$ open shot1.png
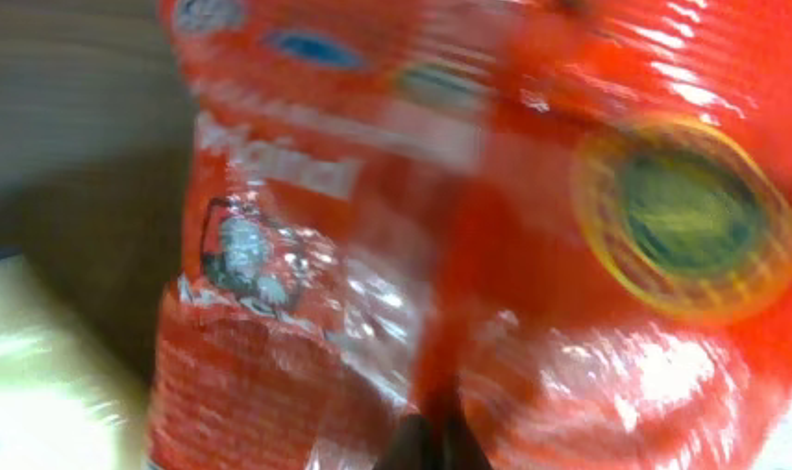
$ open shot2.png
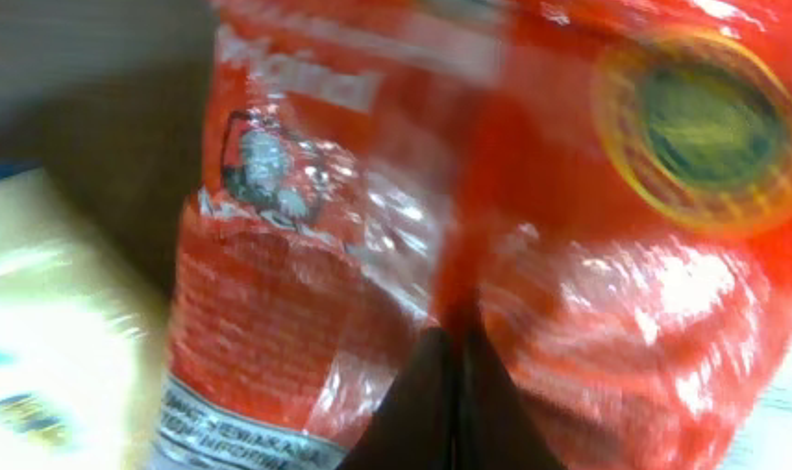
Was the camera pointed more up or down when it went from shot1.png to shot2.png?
down
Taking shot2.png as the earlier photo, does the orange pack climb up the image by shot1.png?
no
